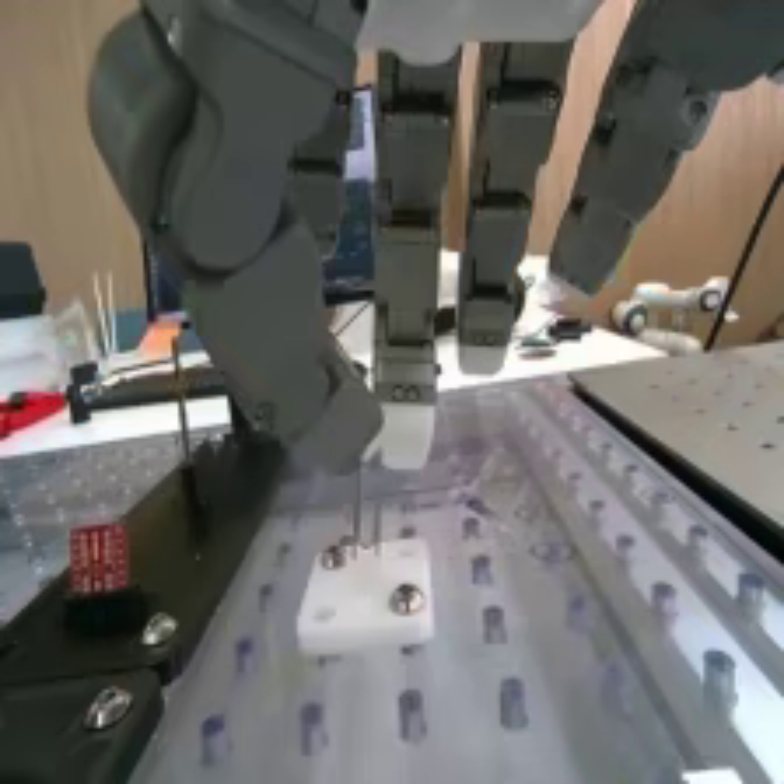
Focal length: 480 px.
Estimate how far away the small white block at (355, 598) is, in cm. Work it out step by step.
Physical size ≈ 3.8 cm
Edges: (301, 605), (430, 589)
Apparent size = √((430 - 301)² + (605 - 589)²) = 130 px
Distance from the camera = focal length × physical size / apparent size = 480 × 3.8 / 130 = 14.0 cm
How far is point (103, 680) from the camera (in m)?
0.125
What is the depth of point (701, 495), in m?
0.205
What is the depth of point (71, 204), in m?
2.577
